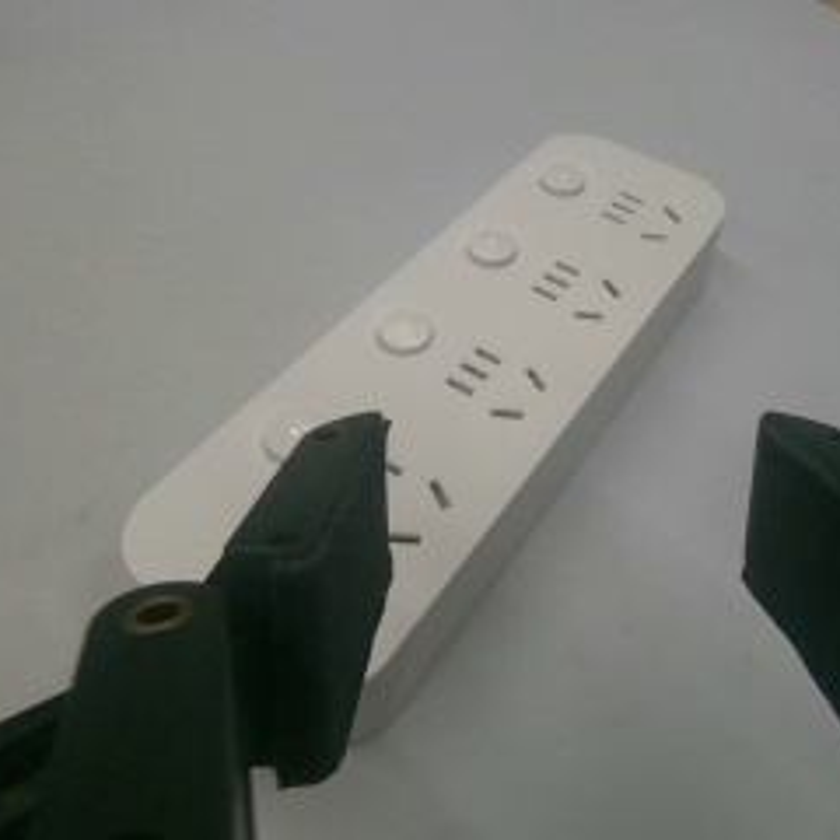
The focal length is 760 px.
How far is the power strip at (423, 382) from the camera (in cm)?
20.0
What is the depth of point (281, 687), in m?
0.07
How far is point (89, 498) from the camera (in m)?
0.20
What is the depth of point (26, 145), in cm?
29.1
